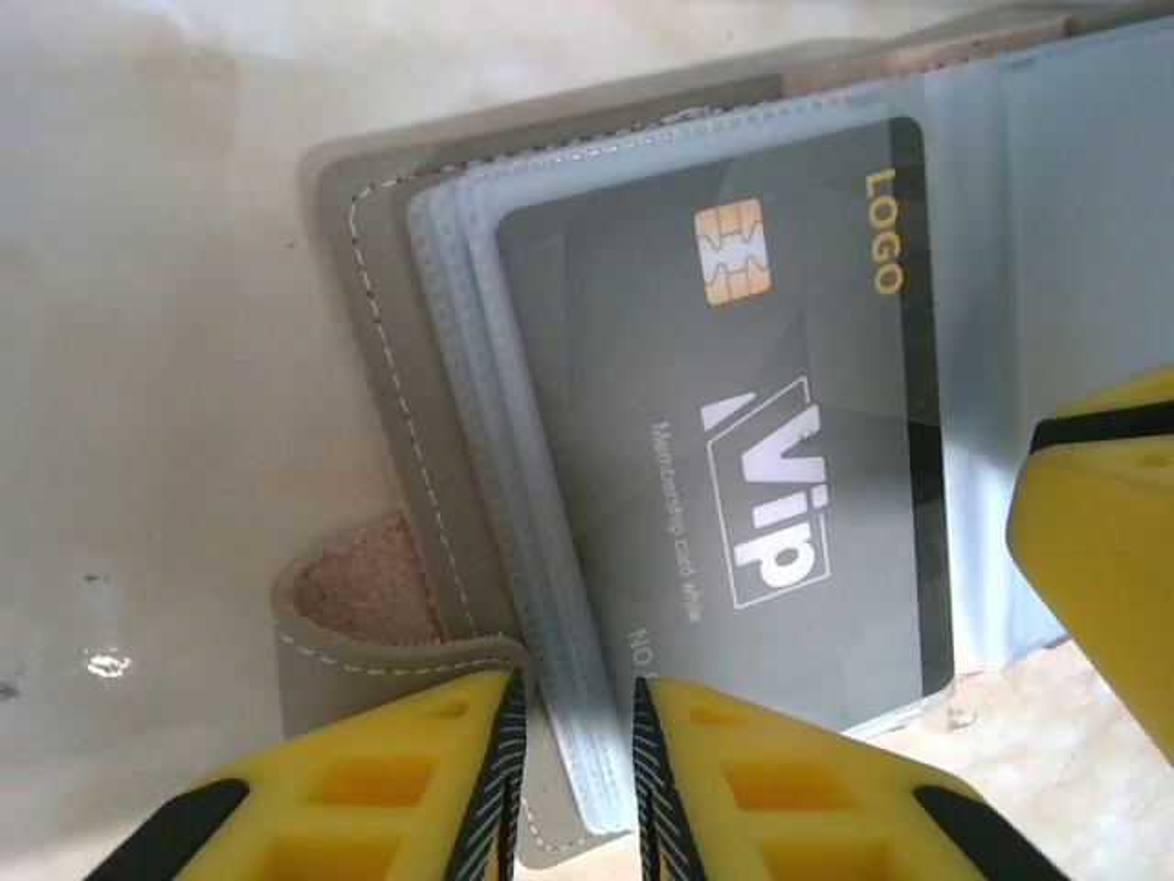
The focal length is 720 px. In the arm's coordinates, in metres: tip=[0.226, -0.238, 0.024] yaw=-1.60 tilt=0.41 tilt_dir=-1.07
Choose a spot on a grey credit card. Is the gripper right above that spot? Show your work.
Grey credit card: pixel (723, 316)
Spot straight below the gripper: (569, 691)
Offset right in the image ≈ 0.020 m
Offset up in the image ≈ 0.050 m
Image right, in the arm's axes = (cos(yaw), sin(yaw)) = (cos(-1.60), sin(-1.60)) = (-0.029, -1.000)
Image up, in the arm's axes = (-sin(yaw), cos(yaw)) = (1.000, -0.029)
Move = offset right × image right + offset up × image up = 0.020 × (-0.029, -1.000) + 0.050 × (1.000, -0.029) = (0.049, -0.021) m
Goal = tip + move = (0.226, -0.238) + (0.049, -0.021) = (0.275, -0.259) m
Distance to move = √(0.049² + (-0.021)²) = 0.053 m
Lined up (within 0.02 m)? 0.053 ≥ 0.02, so no
